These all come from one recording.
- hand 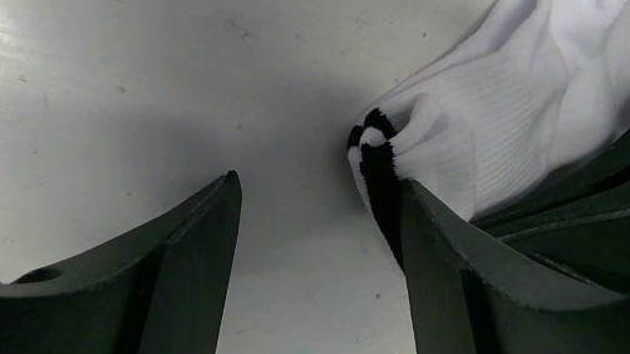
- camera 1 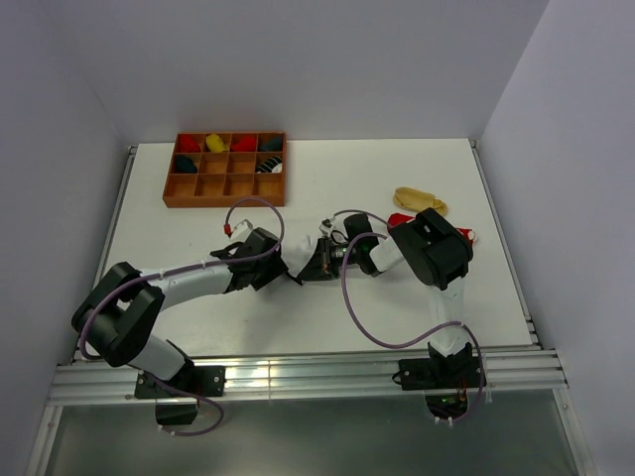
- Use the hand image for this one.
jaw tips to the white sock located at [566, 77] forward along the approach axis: 6 centimetres.
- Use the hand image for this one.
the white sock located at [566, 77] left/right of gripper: Right.
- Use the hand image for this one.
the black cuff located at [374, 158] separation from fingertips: 2 centimetres.
